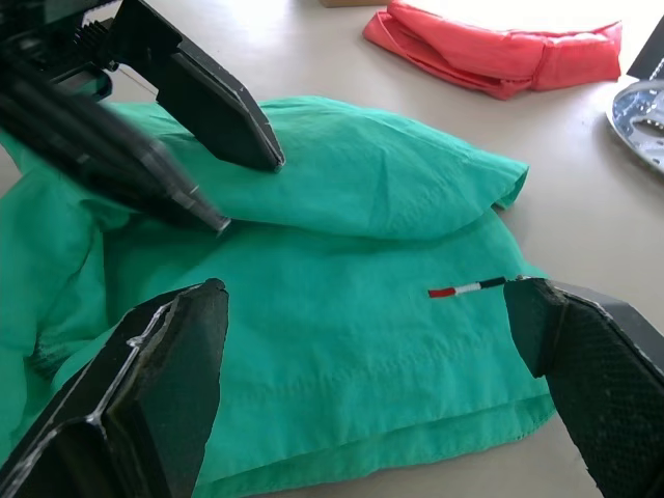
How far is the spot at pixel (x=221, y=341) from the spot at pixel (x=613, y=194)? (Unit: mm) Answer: 271 mm.
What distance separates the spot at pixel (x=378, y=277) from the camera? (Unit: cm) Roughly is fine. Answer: 17 cm.
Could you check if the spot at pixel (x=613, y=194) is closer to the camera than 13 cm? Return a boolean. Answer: False
